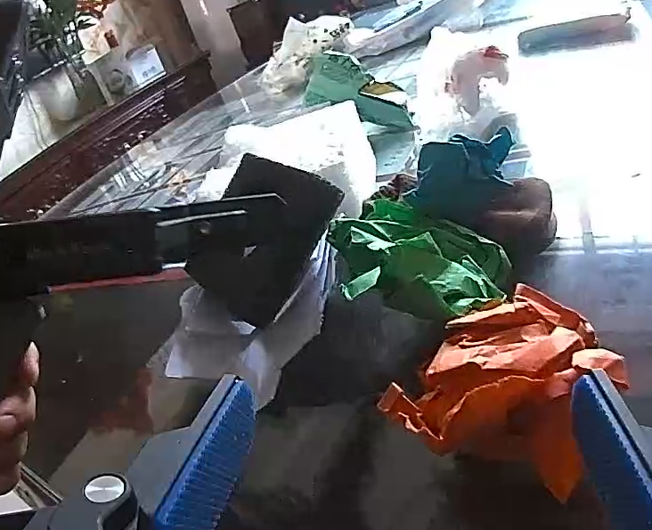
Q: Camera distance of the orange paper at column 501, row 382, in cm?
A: Approx. 12 cm.
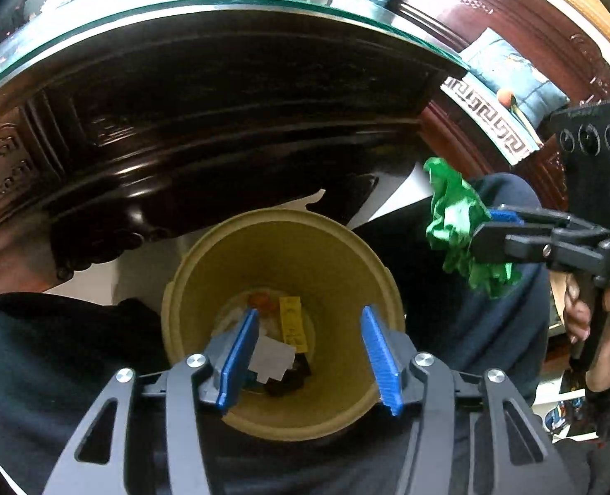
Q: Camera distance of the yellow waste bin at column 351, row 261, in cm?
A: Approx. 37 cm.
